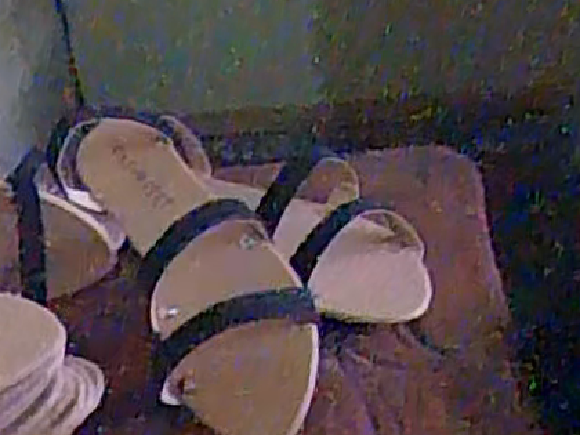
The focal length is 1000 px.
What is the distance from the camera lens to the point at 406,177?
573 mm

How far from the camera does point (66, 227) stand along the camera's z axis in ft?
1.737

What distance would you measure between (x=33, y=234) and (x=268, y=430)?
16.7 cm

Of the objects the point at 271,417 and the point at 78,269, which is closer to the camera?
the point at 271,417

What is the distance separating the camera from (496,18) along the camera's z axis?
1.635 feet

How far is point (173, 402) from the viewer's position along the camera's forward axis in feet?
1.572

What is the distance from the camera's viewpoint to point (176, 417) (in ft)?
1.546

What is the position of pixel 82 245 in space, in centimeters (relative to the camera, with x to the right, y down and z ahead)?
(-11.1, 1.5, 53.4)

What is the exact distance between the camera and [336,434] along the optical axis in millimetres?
464

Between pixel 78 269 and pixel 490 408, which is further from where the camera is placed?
pixel 78 269

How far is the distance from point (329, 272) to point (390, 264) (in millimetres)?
34

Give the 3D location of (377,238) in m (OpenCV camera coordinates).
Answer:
(0.048, 0.011, 0.546)

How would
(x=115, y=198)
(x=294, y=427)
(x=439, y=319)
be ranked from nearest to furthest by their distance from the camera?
(x=294, y=427)
(x=439, y=319)
(x=115, y=198)

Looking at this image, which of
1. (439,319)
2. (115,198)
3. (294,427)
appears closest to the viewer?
(294,427)

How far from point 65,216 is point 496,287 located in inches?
8.98

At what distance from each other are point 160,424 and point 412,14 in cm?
26.3

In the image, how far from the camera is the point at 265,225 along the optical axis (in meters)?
0.497

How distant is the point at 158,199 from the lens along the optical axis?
568 mm

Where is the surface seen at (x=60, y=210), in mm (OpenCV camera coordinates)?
(-120, -4, 524)

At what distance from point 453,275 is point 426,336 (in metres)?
0.038

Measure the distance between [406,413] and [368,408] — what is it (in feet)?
0.062

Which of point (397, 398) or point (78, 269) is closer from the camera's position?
point (397, 398)

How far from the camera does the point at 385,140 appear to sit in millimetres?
658
